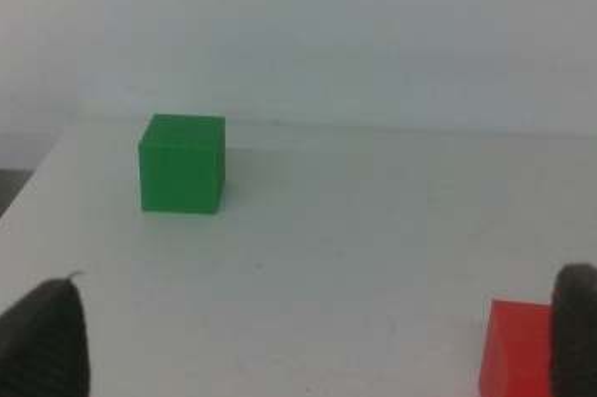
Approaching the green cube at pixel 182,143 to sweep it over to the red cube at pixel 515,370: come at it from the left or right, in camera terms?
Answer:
Left.
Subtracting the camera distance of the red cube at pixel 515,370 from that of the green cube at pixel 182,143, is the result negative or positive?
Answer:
Positive.
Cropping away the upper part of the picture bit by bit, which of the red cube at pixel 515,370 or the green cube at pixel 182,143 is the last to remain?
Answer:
The red cube.
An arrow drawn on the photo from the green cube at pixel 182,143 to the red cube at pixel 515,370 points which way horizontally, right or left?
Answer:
Right.
